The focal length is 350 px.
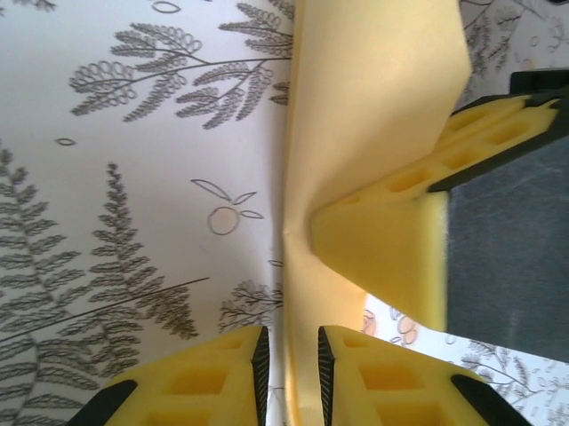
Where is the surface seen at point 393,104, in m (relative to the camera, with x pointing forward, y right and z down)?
(0.087, 0.027, -0.027)

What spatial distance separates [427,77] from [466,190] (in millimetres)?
33

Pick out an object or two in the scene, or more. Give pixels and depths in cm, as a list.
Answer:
- desk [116,266]: 8.3 cm

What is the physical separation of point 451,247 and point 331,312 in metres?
0.050

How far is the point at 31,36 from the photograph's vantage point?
70 millimetres

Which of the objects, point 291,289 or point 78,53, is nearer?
point 78,53

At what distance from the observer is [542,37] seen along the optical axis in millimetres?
164

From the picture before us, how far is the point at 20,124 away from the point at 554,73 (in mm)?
143

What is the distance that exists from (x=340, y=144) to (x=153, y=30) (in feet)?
0.174

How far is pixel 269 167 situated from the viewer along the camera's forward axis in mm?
100

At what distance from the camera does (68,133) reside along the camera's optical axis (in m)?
0.075

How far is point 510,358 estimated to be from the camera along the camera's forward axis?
0.180 meters

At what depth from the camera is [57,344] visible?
78 mm

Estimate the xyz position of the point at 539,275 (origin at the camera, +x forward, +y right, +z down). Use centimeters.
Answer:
(7.3, 5.4, 1.3)

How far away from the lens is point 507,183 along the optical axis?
6.7 cm

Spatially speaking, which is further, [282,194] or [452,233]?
[282,194]

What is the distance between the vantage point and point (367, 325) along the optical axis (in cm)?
12.6
